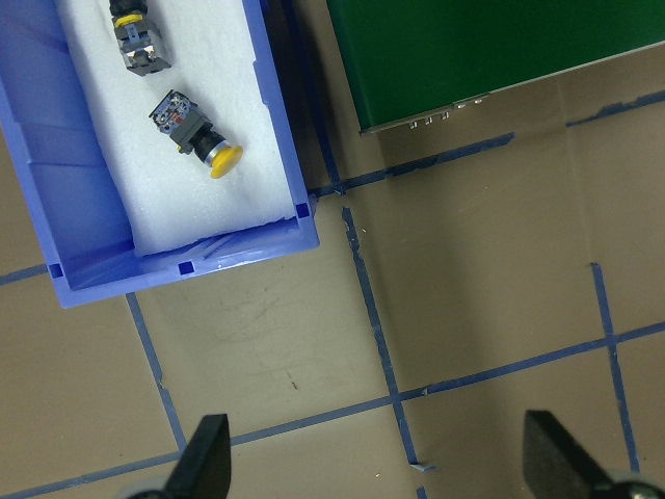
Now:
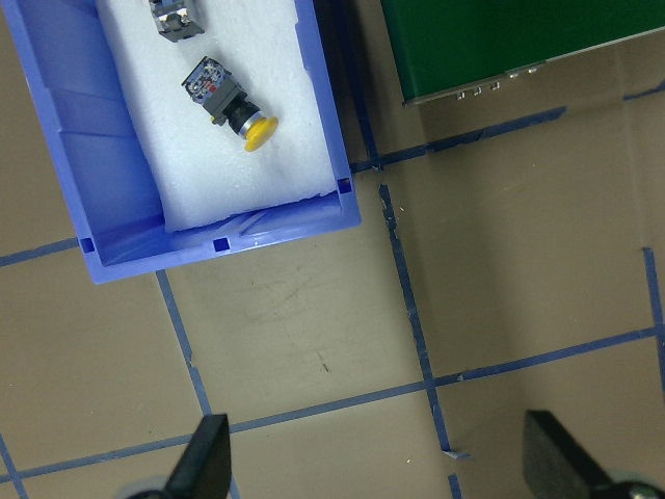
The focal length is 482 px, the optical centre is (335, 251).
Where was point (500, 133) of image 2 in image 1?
[453, 158]
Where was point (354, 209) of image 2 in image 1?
[313, 232]
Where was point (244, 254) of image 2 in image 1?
[212, 276]
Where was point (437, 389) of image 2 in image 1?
[403, 403]
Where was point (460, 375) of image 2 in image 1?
[425, 389]
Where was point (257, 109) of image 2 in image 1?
[222, 139]
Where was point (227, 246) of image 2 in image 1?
[191, 269]
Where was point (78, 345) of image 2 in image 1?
[48, 370]
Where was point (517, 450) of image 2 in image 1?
[482, 461]
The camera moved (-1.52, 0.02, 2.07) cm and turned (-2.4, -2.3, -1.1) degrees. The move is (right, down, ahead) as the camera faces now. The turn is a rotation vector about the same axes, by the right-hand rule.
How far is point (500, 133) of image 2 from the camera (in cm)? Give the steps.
In image 1: (453, 158)
Lens distortion: small
With the camera's turn undone = (453, 158) rotated by (2.4, 2.3, 1.1) degrees = (477, 138)
Disparity in x = 477 - 500 = -23 px
Pixels from centre = 477 - 335 = 142 px
Depth = (focal length * move right - pixels from centre * move ahead) / disparity = (482 * (-1.52) - 142 * 2.07) / (-23) = (-732.64 - 293.94) / (-23) = -1026.58 / (-23) = 44.6 cm
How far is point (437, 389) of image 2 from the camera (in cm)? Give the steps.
In image 1: (403, 403)
Lens distortion: small
With the camera's turn undone = (403, 403) rotated by (2.4, 2.3, 1.1) degrees = (419, 383)
Disparity in x = 419 - 437 = -18 px
Pixels from centre = 419 - 335 = 84 px
Depth = (focal length * move right - pixels from centre * move ahead) / disparity = (482 * (-1.52) - 84 * 2.07) / (-18) = (-732.64 - 173.88) / (-18) = -906.52 / (-18) = 50.4 cm
